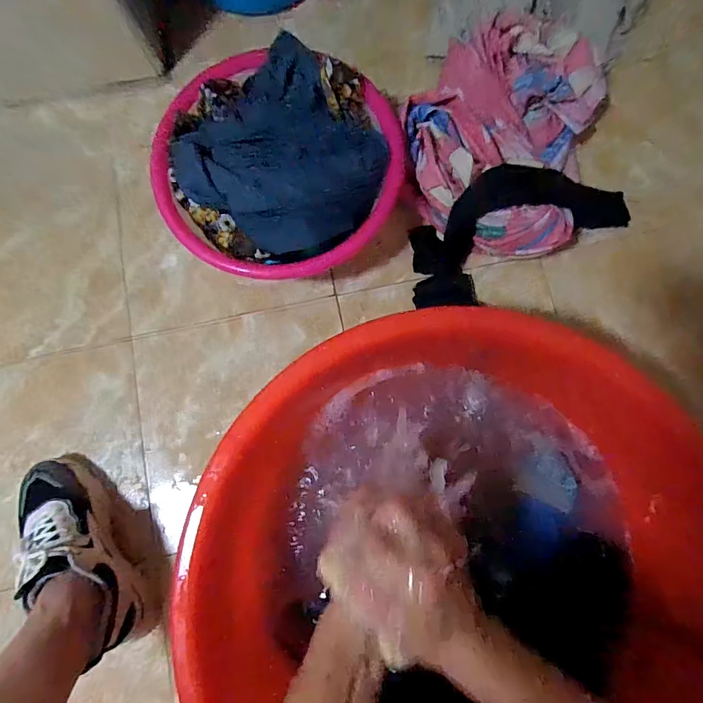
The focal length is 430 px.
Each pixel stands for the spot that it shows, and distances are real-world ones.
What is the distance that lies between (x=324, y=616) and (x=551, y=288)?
0.508 metres

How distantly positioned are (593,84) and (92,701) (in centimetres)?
102.3

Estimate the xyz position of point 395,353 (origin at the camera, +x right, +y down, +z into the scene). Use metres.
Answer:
(0.054, 0.002, 0.533)

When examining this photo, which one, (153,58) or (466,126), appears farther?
(153,58)

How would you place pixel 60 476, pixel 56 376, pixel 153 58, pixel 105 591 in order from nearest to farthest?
pixel 105 591 → pixel 60 476 → pixel 56 376 → pixel 153 58

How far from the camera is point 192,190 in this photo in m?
0.532

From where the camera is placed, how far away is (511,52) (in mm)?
590

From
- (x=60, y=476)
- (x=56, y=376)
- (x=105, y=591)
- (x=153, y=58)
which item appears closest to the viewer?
(x=105, y=591)

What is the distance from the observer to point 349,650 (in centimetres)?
31.5

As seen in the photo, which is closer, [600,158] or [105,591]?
[105,591]

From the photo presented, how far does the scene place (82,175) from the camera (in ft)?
2.135

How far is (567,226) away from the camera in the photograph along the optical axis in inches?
21.53

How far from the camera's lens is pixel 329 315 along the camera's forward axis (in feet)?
2.016

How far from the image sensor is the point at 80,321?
1.997ft

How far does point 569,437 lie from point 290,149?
0.485 m

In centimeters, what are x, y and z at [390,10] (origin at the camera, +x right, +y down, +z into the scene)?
(6.4, -55.0, 69.5)

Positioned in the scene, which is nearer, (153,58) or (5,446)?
(5,446)

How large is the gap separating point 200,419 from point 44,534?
204 mm

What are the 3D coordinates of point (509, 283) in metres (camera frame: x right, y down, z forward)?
(0.227, -0.098, 0.618)

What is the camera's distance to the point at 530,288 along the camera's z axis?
61.5 cm

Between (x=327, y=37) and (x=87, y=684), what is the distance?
3.209ft

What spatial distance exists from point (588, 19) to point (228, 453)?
0.840 meters

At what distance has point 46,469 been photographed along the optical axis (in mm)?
527
